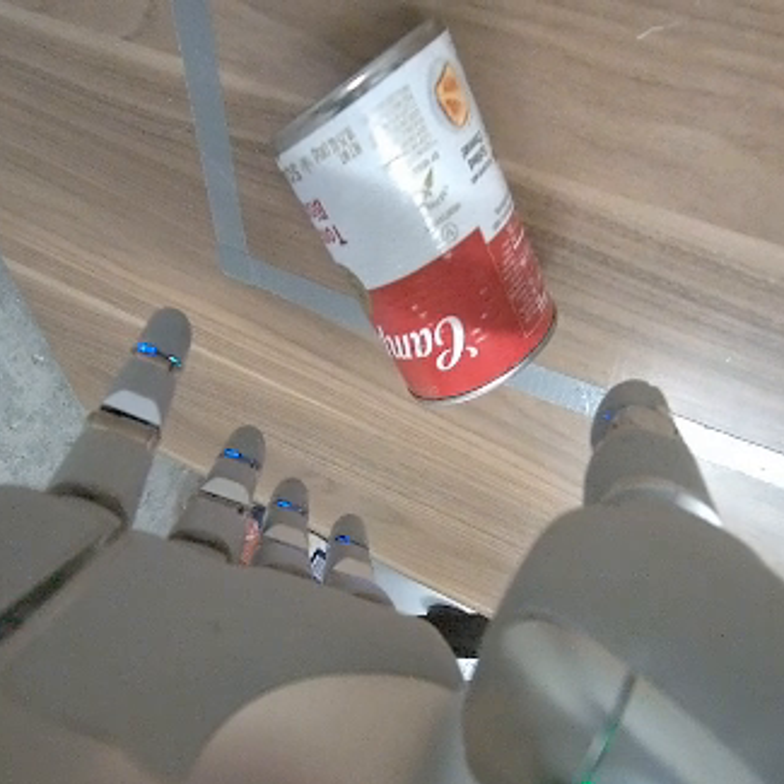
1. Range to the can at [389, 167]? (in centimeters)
I'd estimate 15.9 centimeters.
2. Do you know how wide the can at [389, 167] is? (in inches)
Around 2.3 inches across.
